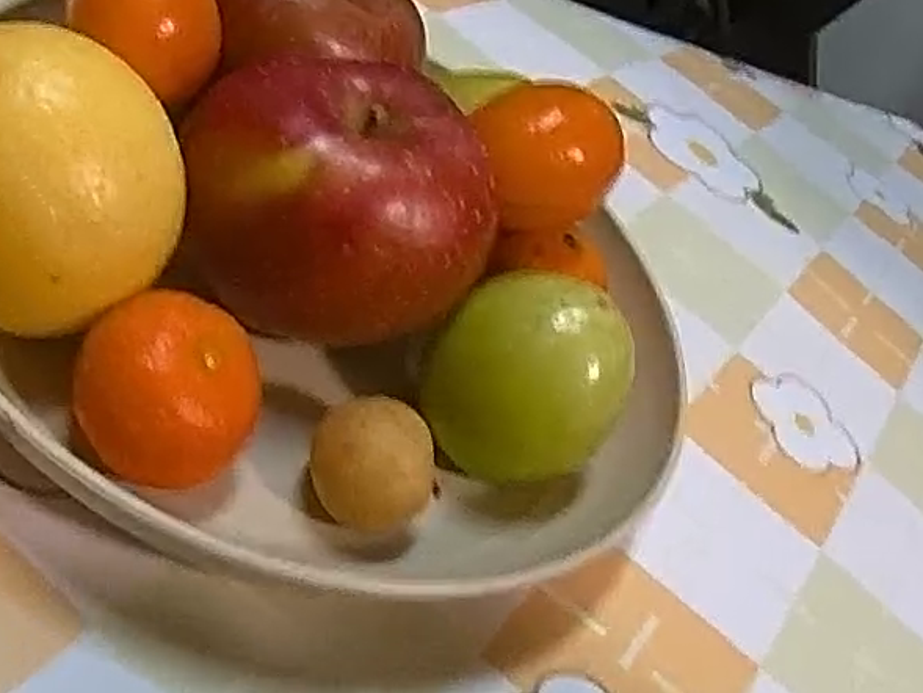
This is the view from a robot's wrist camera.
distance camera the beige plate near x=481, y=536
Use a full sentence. In camera coordinates, the beige plate near x=481, y=536 has a depth of 10 inches.
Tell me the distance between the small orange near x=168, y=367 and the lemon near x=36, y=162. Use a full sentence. The direct distance between the small orange near x=168, y=367 and the lemon near x=36, y=162 works out to 2 inches.
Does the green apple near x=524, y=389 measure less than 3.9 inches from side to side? yes
